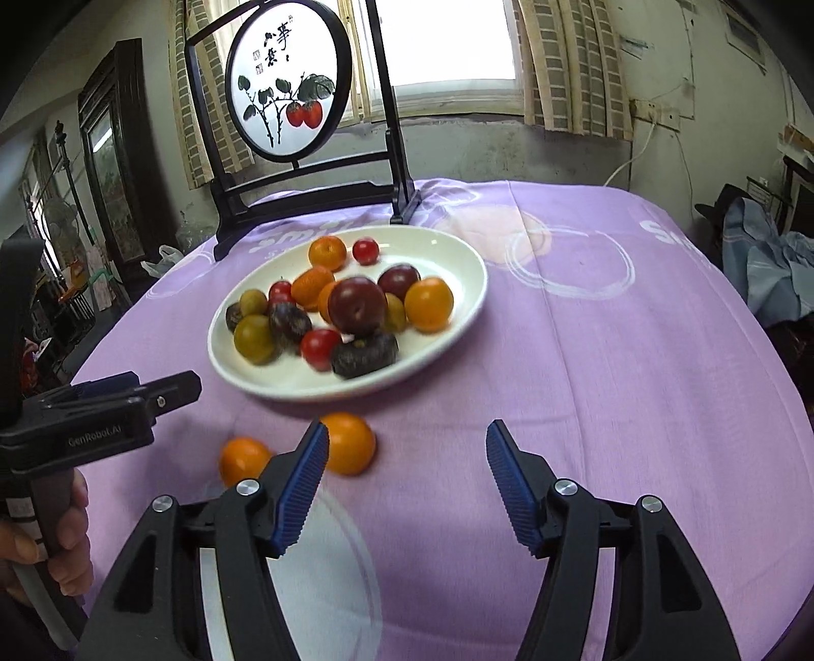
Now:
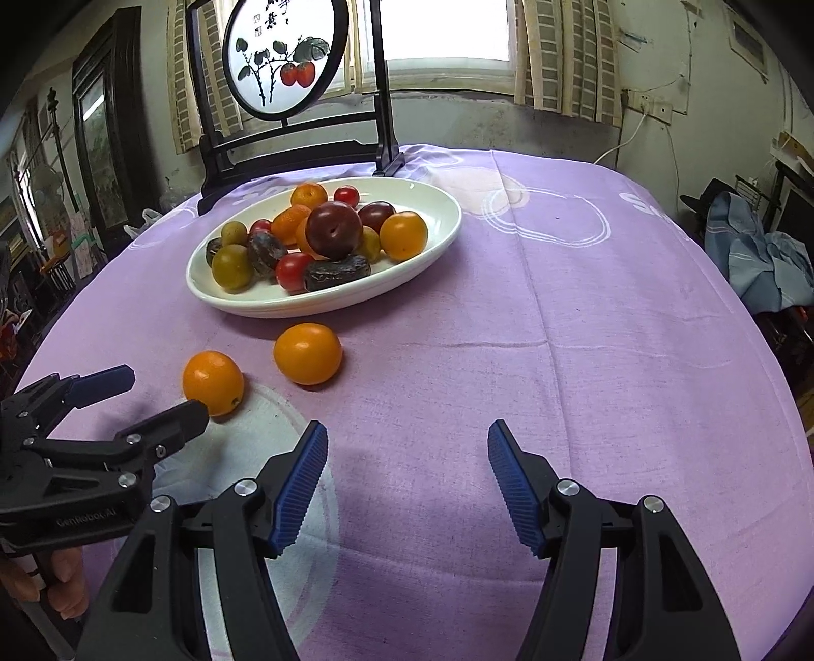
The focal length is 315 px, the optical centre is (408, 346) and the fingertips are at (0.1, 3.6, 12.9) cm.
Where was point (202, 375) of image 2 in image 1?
[239, 464]
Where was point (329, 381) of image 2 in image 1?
[365, 469]
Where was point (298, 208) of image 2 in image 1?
[318, 270]
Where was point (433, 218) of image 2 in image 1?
[457, 278]
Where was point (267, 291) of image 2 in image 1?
[293, 365]
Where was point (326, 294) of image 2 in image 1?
[355, 385]
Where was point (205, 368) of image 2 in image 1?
[241, 457]
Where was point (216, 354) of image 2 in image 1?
[249, 441]
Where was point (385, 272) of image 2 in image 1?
[414, 360]
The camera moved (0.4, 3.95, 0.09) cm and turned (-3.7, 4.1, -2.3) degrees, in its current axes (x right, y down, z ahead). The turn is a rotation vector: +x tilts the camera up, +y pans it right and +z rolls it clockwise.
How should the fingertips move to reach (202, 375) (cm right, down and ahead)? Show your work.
Same point in image 1: (239, 464)
Lens distortion: too large to triangulate
Estimated depth ≈ 14.6 cm
Right of the camera ≈ -11.4 cm
Down from the camera ≈ 1.6 cm
Offset = (right, down, depth) − fingertips = (-11.4, 1.6, 14.6) − (0.1, 3.6, 12.9) = (-11.5, -2.0, 1.7) cm
Between the fingers? no
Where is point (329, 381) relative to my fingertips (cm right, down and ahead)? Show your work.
Same point in image 1: (365, 469)
Lens distortion: too large to triangulate
Estimated depth ≈ 17.6 cm
Right of the camera = (x − centre x) × depth / focal length = (329 − 408) × 17.6 / 315 = -4.4 cm
Down from the camera = (y − centre y) × depth / focal length = (381 − 346) × 17.6 / 315 = 2.0 cm
Offset = (right, down, depth) − fingertips = (-4.4, 2.0, 17.6) − (0.1, 3.6, 12.9) = (-4.5, -1.6, 4.7) cm
Between the fingers? no
